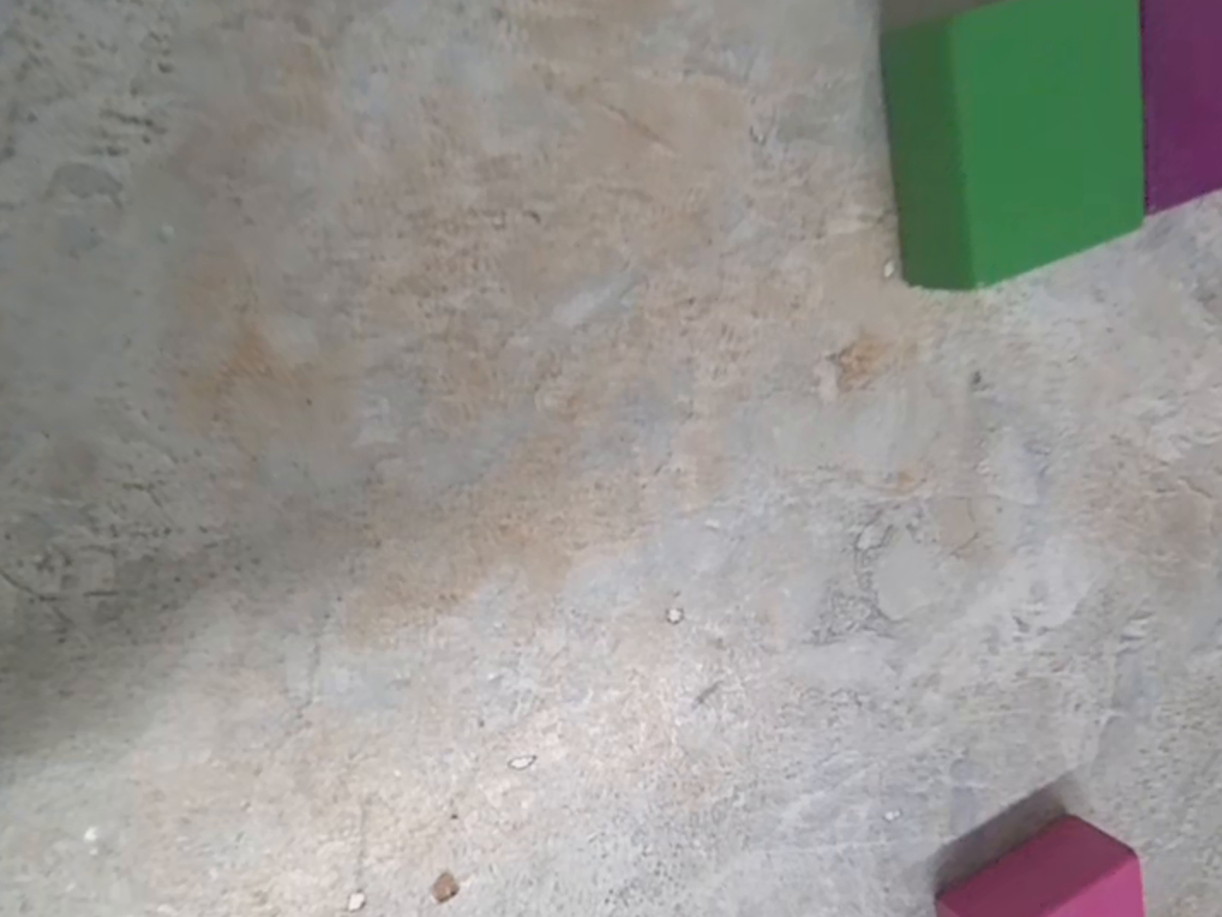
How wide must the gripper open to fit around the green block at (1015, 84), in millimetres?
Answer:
32
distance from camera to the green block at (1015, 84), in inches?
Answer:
5.4
